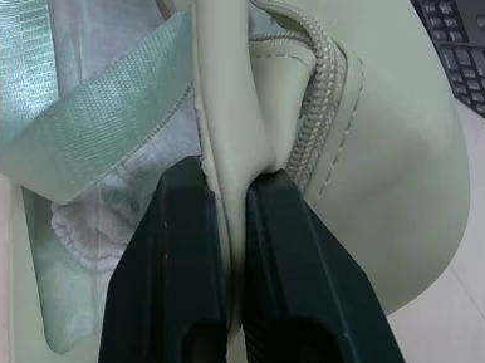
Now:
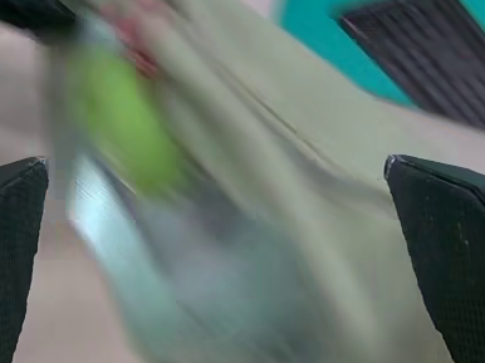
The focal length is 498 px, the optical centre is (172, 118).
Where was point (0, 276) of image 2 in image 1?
on the gripper
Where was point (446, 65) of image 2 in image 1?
[473, 34]
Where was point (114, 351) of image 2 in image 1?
out of view
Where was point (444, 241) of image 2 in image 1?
on the gripper
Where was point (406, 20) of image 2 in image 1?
out of view
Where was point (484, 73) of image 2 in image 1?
out of view
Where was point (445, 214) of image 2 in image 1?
on the gripper
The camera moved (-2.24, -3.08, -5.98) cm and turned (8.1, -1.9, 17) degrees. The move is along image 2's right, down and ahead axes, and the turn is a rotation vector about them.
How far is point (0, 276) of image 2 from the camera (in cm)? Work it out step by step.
Same point in image 1: it moves with the camera, so can't triangulate
Estimated depth ~ 7.5 cm
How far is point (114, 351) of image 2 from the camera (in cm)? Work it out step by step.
Same point in image 1: out of view, so can't triangulate
Estimated depth ~ 26.2 cm
